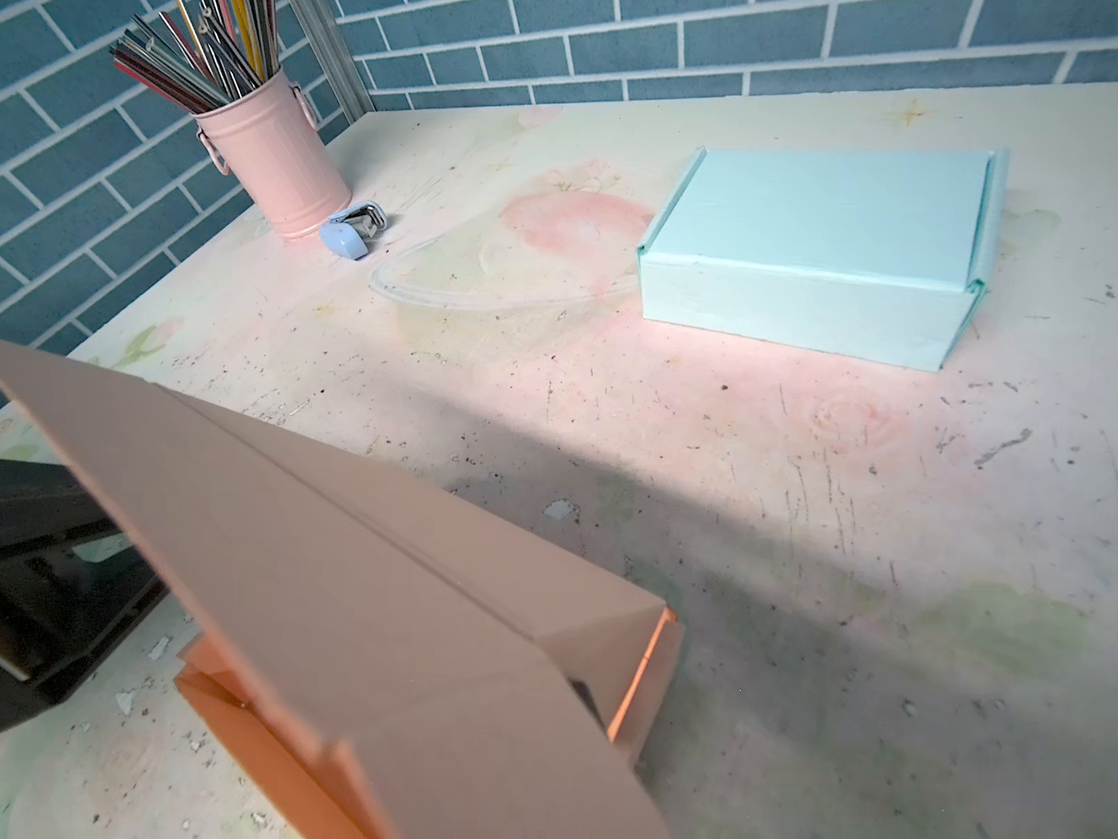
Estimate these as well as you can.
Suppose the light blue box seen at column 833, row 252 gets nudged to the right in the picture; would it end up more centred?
No.
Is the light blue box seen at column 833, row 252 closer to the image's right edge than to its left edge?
Yes.
